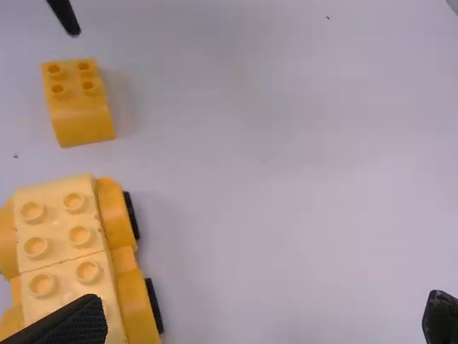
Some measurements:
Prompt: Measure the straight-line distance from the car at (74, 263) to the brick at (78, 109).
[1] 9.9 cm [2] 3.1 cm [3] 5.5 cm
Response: [1]

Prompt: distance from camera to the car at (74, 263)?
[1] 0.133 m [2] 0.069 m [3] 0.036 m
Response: [1]

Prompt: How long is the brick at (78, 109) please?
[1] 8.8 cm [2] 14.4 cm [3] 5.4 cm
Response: [3]

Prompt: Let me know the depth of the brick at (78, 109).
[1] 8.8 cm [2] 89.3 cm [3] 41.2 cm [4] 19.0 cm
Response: [4]

